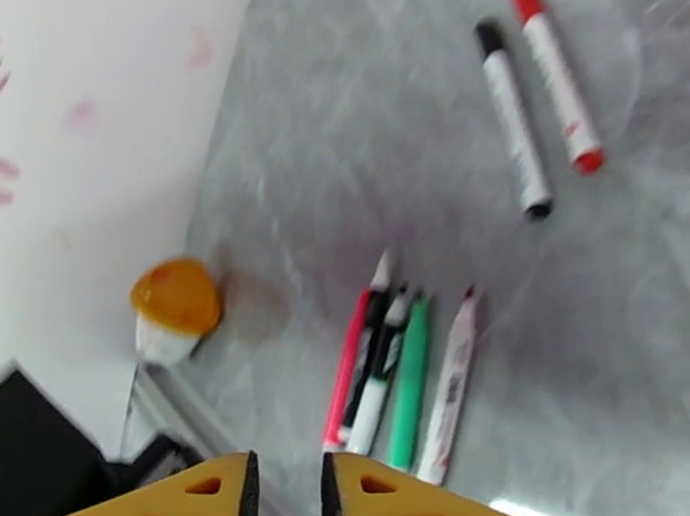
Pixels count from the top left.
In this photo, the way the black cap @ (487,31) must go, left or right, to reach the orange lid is left.
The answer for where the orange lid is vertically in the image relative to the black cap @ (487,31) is down.
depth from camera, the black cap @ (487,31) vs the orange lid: closer
